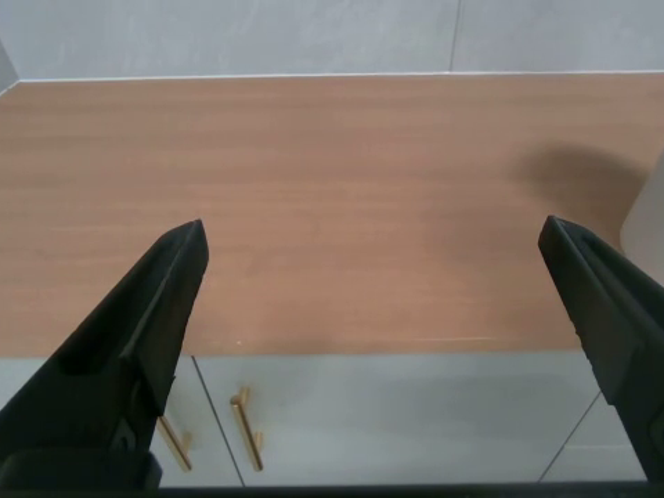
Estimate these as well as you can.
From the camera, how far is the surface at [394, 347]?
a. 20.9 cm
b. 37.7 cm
b.
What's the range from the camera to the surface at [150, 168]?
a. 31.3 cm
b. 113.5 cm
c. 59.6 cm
c.
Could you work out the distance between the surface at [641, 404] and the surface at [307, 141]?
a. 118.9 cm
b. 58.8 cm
b.
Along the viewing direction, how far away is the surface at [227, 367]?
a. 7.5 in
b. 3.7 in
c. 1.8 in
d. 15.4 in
d.
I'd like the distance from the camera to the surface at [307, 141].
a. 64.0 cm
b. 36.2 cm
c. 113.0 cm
a.
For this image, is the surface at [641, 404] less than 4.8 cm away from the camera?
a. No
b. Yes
a.
